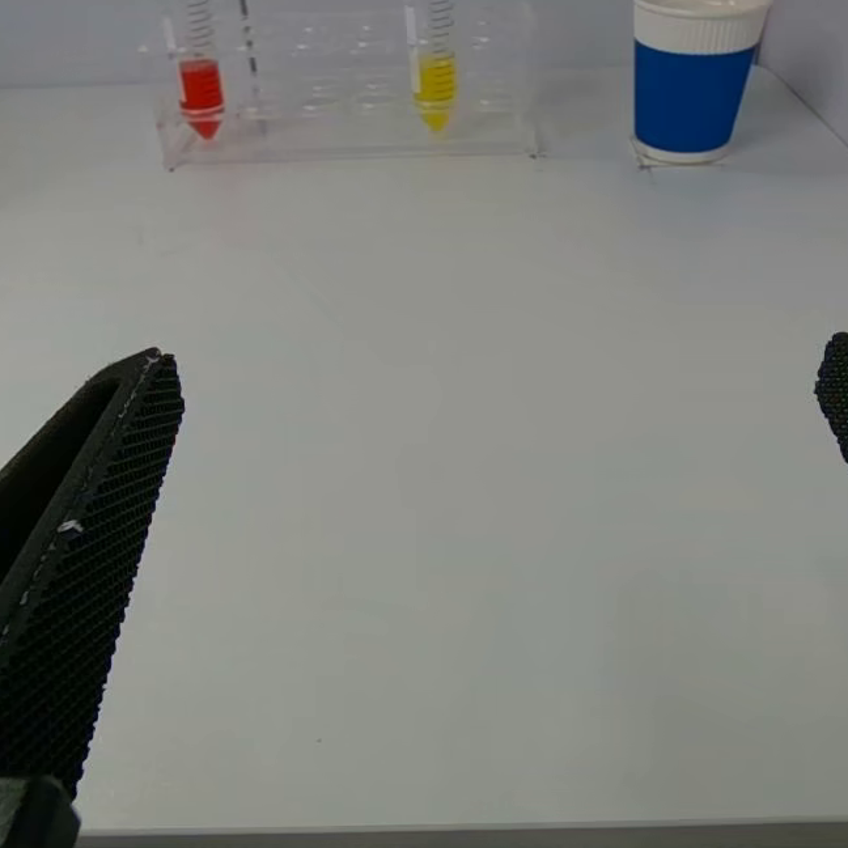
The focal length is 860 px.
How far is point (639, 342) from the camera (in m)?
0.37
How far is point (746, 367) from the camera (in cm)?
35.7
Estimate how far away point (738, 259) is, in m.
0.43
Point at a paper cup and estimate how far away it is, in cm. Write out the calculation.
Position in the image: (698, 15)
Edges: (635, 70), (749, 70)
Size in the image = 749 - 635 = 114 px
Actual size ~ 6.3 cm
Depth = focal length * actual size / size in the image = 860 * 6.3 / 114 = 47.5 cm
